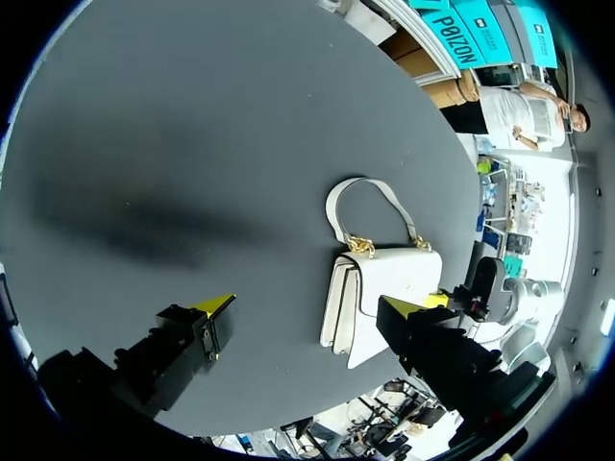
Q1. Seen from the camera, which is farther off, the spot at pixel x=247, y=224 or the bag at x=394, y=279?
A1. the bag at x=394, y=279

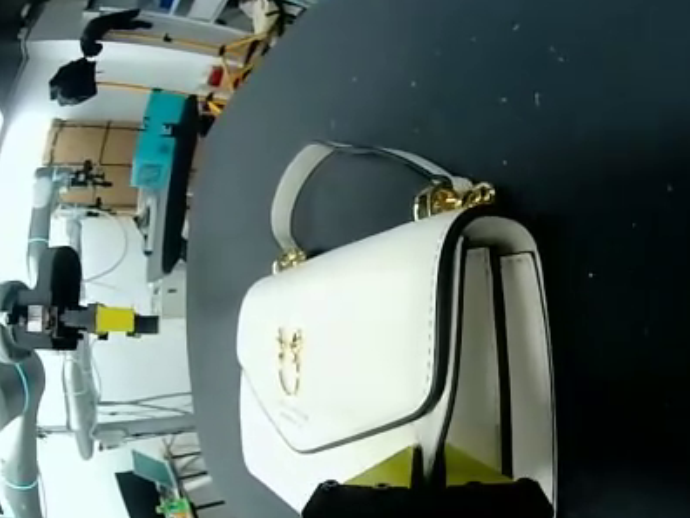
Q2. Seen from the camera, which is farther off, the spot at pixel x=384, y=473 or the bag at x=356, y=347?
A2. the bag at x=356, y=347

